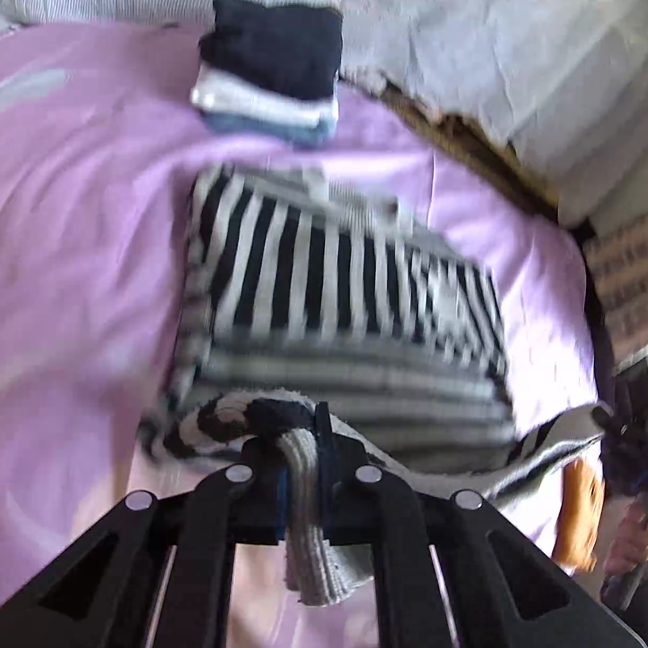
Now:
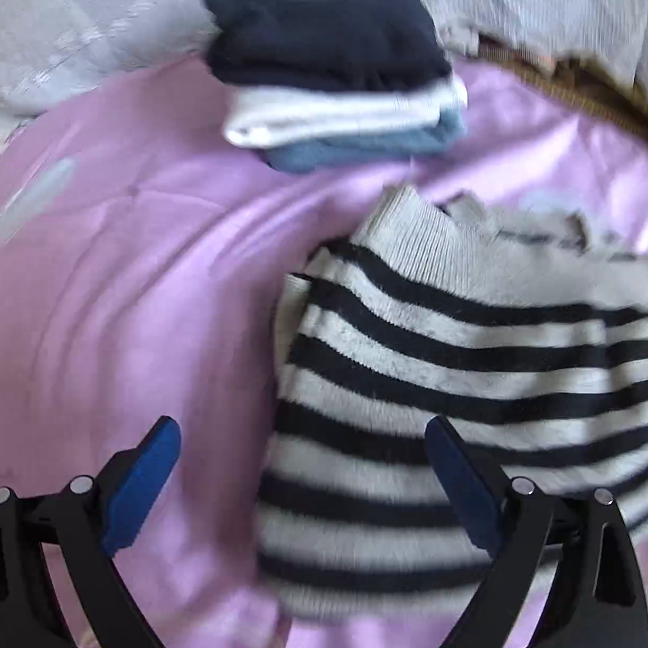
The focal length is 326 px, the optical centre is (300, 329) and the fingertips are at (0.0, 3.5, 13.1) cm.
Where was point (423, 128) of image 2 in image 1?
[305, 126]
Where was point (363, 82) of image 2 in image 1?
[280, 88]
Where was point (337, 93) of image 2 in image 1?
[263, 90]
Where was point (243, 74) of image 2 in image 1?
[218, 61]
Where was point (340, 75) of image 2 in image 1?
[269, 79]
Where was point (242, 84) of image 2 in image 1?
[215, 67]
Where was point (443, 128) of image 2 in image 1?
[319, 130]
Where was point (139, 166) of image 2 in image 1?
[120, 93]
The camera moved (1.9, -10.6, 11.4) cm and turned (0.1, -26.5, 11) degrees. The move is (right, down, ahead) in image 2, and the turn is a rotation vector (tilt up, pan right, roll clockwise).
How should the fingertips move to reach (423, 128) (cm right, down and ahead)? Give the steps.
In image 1: (305, 126)
Lens distortion: too large to triangulate
Estimated depth ~ 19.8 cm
Right of the camera ~ 9.3 cm
Down from the camera ~ -15.2 cm
From the fingertips = (right, down, depth) - fingertips = (9.3, -15.2, 19.8) - (0.0, 3.5, 13.1) = (9.3, -18.7, 6.7) cm
Between the fingers? no
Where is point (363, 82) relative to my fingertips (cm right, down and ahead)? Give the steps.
In image 1: (280, 88)
Lens distortion: too large to triangulate
Estimated depth ~ 16.1 cm
Right of the camera ~ 4.1 cm
Down from the camera ~ -15.8 cm
From the fingertips = (right, down, depth) - fingertips = (4.1, -15.8, 16.1) - (0.0, 3.5, 13.1) = (4.1, -19.3, 3.0) cm
Between the fingers? no
